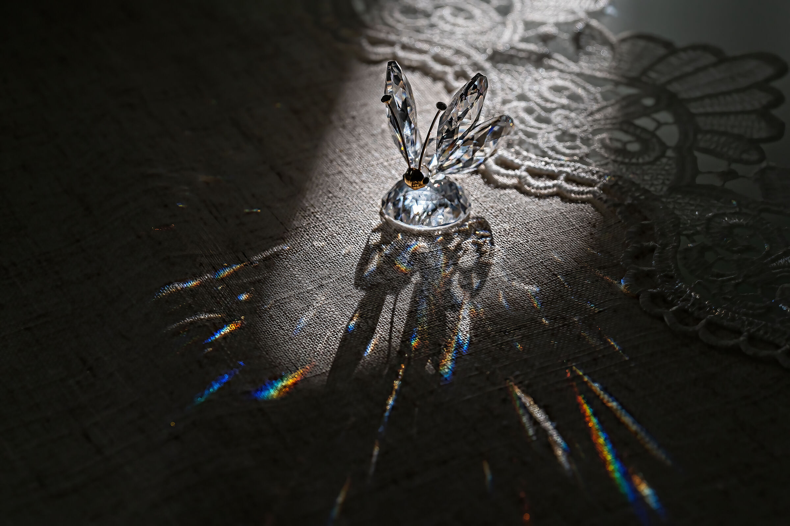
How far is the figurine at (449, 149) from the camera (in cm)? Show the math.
Edge pixels: (396, 61), (396, 224)
True size ≈ 4.8 cm
Size in pixels = 224 − 61 = 163 px
Focal length ≈ 2300 px
Distance = focal length × true size / size in pixels = 2300 × 4.8 / 163 = 67.7 cm
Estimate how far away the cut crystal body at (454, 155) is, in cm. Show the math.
Edge pixels: (396, 60), (397, 225)
True size ≈ 4.8 cm
Size in pixels = √((397 − 396)² + (225 − 60)²) = 165 px
Distance = focal length × true size / size in pixels = 2300 × 4.8 / 165 = 66.9 cm
